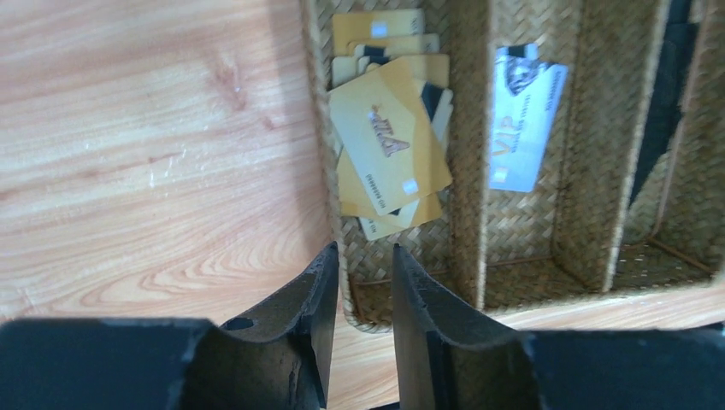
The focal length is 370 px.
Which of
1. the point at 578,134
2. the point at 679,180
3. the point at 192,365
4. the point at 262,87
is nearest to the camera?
the point at 192,365

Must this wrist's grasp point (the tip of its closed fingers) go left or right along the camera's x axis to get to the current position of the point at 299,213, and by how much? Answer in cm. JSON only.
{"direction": "left", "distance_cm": 4.6}

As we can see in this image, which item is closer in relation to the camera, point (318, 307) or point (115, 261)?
point (318, 307)

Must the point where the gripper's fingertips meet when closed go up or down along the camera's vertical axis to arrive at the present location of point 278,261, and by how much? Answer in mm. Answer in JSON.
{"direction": "down", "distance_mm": 21}

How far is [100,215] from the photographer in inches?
9.34

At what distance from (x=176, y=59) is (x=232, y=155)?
0.205 ft

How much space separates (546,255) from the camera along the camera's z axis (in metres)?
0.284

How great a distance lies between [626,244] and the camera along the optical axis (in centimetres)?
28.9

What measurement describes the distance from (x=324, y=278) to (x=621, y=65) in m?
0.210

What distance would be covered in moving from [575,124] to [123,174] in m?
0.295

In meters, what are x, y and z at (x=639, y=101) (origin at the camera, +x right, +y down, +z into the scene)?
(0.144, -0.058, 0.196)

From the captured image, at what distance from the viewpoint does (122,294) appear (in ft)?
0.847

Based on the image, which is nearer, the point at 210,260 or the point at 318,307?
the point at 318,307

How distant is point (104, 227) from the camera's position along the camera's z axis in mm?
240

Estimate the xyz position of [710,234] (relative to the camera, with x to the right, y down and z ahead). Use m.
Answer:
(0.232, 0.017, 0.249)

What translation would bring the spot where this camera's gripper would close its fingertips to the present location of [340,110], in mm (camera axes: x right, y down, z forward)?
(-16, -77, 74)

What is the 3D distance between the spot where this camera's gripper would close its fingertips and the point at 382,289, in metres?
0.119

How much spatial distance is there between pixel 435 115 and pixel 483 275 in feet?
0.337

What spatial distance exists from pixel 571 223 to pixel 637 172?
0.206 ft

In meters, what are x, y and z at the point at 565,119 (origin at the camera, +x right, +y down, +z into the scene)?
(0.135, -0.062, 0.253)

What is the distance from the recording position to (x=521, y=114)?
0.244m

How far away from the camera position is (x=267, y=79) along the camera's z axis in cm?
22.1

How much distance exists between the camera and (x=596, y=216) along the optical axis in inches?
9.19

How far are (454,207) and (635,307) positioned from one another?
21.0 centimetres

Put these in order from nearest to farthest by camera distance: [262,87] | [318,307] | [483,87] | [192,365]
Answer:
[192,365]
[318,307]
[483,87]
[262,87]

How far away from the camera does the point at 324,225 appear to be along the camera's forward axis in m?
0.259

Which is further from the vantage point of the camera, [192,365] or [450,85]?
[450,85]
